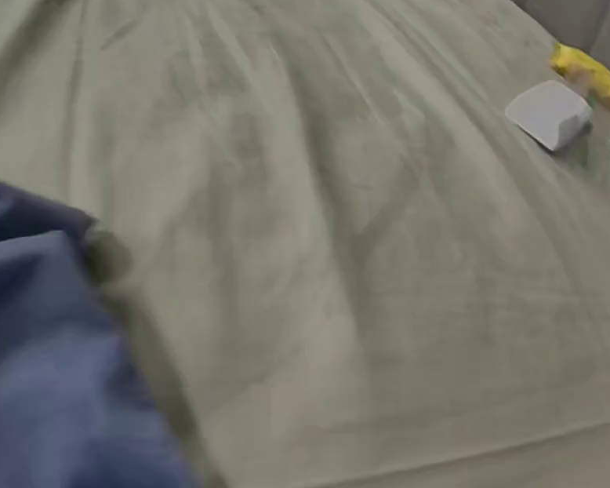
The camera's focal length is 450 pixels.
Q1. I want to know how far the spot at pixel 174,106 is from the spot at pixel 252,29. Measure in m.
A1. That's roughly 0.110 m.

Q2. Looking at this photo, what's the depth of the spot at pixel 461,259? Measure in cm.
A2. 18.3 cm from the camera.

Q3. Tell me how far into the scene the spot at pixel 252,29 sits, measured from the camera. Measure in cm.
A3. About 26.8 cm.

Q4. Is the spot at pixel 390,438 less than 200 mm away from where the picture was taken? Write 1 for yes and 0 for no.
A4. 1

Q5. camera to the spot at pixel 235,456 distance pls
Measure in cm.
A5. The spot at pixel 235,456 sits about 10.6 cm away.

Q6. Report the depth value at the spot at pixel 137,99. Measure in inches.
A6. It's 7.4 in away.

